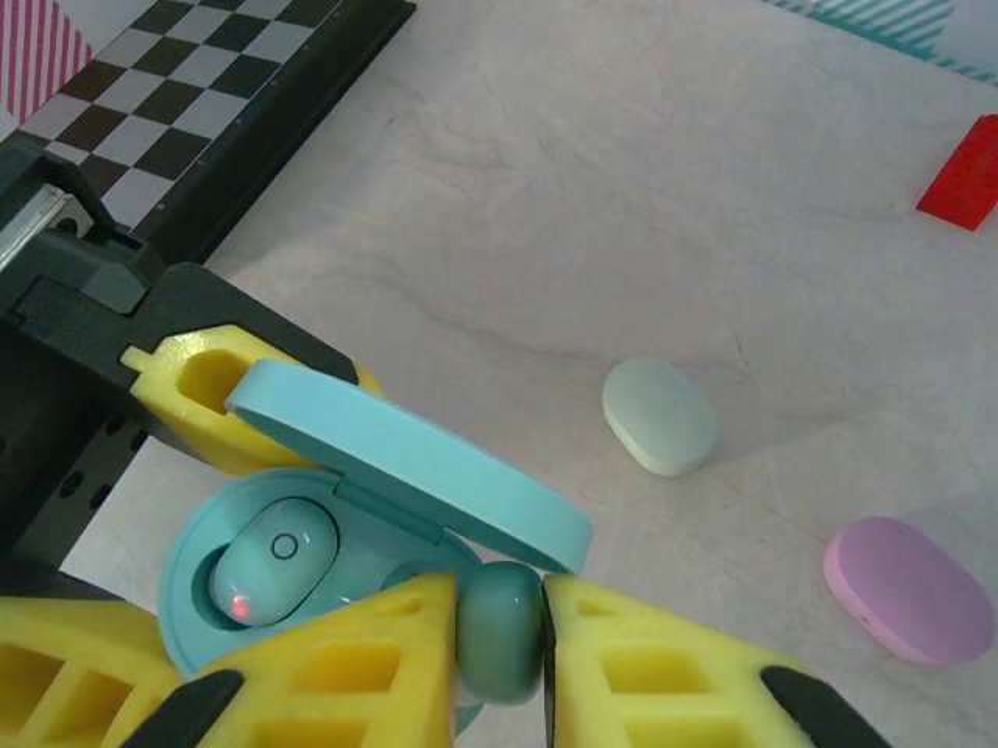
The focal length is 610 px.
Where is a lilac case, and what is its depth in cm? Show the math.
Position in the image: (909, 589)
Endpoints: (875, 636), (946, 553)
Apparent size = √((946 − 875)² + (636 − 553)²) = 109 px
True size ≈ 4.3 cm
Depth = focal length × true size / apparent size = 610 × 4.3 / 109 = 24.1 cm
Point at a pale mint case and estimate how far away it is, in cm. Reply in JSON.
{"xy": [660, 415], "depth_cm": 28.3}
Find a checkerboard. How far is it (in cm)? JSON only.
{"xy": [203, 94], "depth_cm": 42.3}
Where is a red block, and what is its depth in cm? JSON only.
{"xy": [959, 175], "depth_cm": 33.1}
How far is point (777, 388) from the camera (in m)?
0.308
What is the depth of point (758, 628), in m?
0.258
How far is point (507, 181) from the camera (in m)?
0.400
